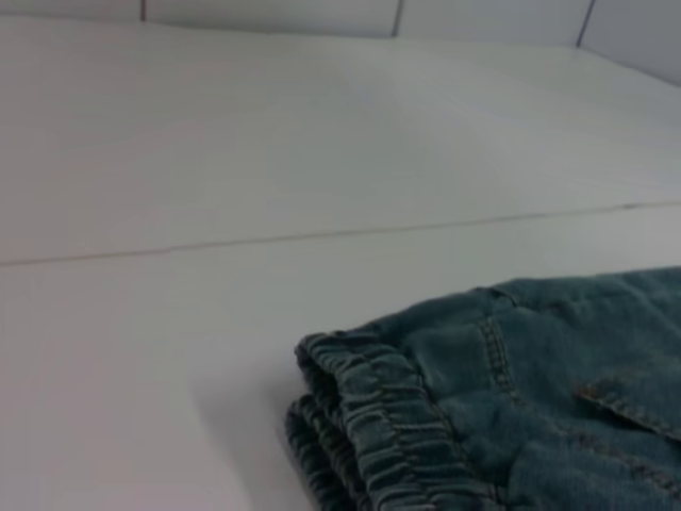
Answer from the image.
the spot at (502, 233) further than 90 centimetres from cam
a. No b. Yes
a
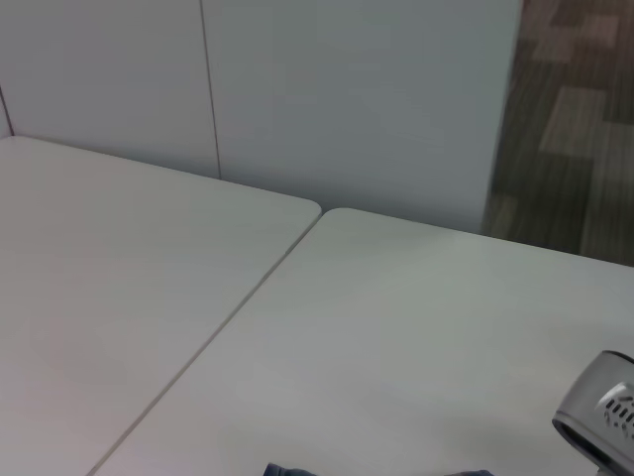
the spot at (374, 59) further than 50 centimetres from cam
a. Yes b. No
a
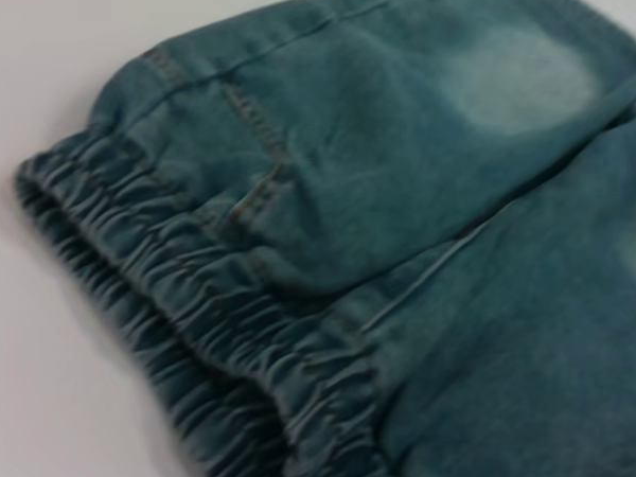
the spot at (411, 59) further than 90 centimetres from cam
a. No b. Yes
a
